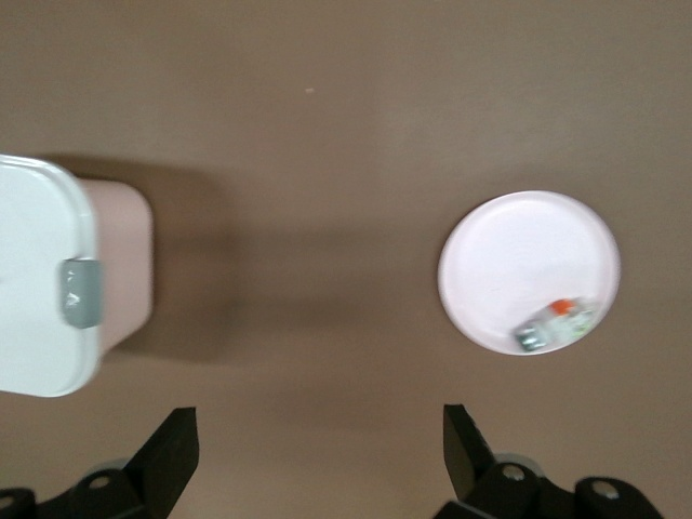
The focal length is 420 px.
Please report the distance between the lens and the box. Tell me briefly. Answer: 15 inches from the camera.
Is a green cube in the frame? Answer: No.
